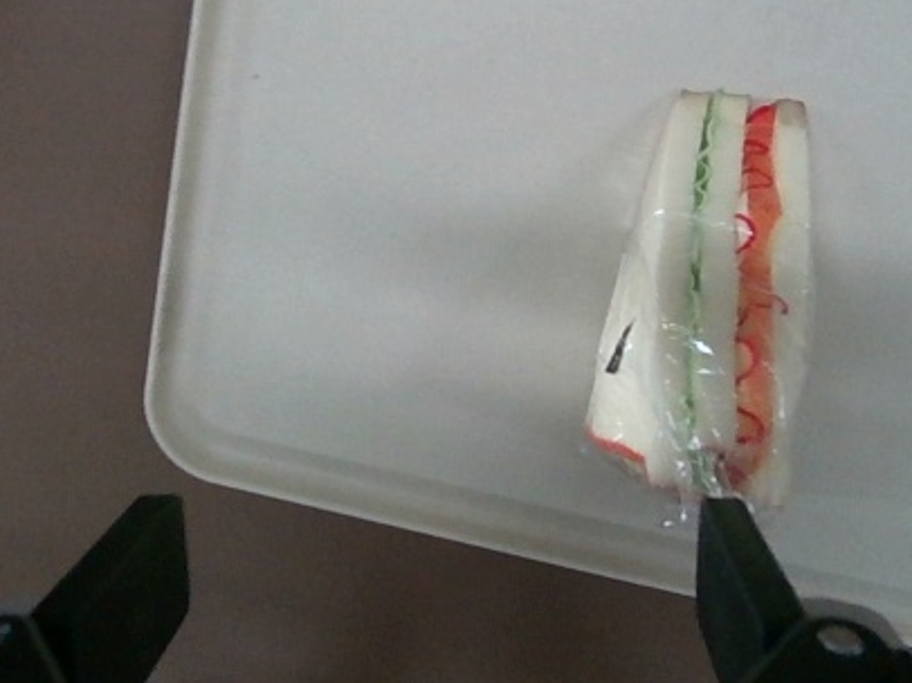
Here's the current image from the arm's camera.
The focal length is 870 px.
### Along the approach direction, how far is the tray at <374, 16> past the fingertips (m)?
0.181 metres in the pointing direction.

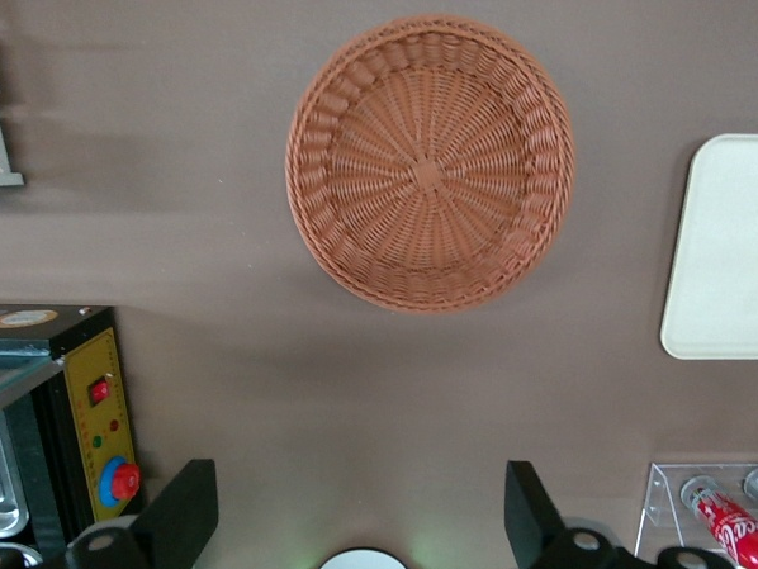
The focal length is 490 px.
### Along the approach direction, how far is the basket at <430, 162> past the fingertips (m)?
0.405 metres in the pointing direction.

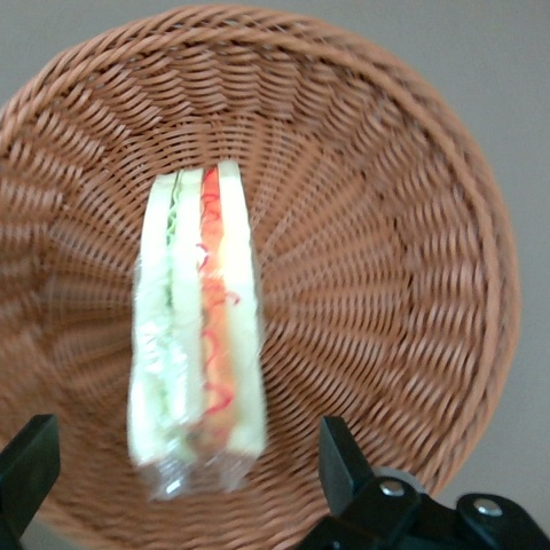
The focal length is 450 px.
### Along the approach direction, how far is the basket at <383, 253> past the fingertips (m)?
0.107 metres in the pointing direction.

